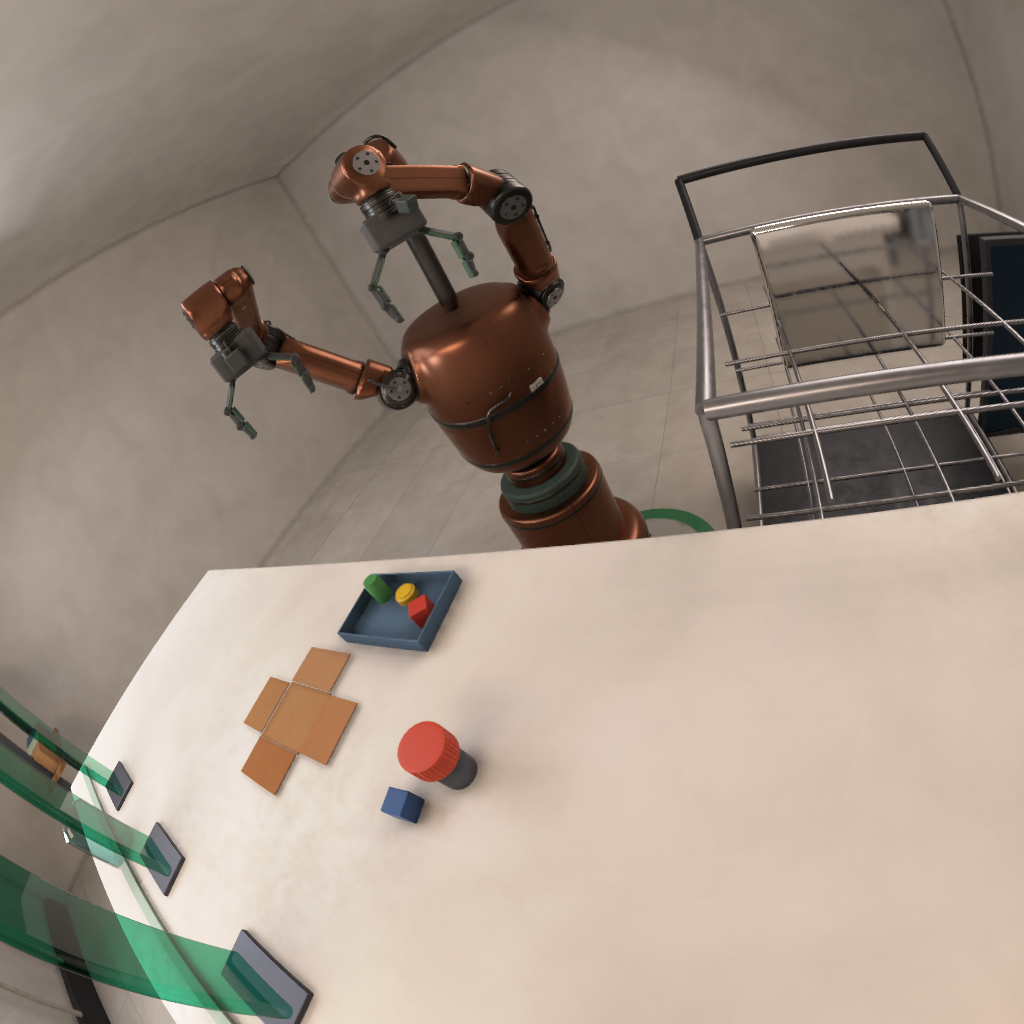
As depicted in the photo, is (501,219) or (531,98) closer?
(501,219)

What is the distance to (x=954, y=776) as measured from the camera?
254mm

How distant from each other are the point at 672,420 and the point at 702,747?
7.146ft

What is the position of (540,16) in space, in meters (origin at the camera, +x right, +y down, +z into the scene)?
(0.219, -3.811, 2.220)

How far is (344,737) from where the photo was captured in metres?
0.67

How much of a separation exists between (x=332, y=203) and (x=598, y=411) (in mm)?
3678

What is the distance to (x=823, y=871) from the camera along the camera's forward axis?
0.890ft

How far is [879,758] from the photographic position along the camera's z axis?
31.7 cm

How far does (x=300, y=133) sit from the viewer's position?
309.2cm

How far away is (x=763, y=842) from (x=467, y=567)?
651mm

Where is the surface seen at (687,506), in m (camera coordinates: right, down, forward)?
(0.726, -0.023, 1.876)

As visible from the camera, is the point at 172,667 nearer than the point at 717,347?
Yes

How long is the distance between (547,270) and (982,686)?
3.901 ft

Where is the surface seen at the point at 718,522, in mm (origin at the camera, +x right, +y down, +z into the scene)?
(803, 41, 1730)

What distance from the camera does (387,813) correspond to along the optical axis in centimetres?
49.8

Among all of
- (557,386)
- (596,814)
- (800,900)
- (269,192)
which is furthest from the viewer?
(269,192)

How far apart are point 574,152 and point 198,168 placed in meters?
3.02

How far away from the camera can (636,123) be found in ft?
8.93

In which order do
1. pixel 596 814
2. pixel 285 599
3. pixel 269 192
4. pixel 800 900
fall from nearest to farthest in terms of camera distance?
pixel 800 900 → pixel 596 814 → pixel 285 599 → pixel 269 192

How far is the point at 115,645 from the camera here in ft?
8.02

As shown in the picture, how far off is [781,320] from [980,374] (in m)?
0.80

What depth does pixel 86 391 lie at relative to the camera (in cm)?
239.0

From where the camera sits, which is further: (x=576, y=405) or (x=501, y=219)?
(x=576, y=405)
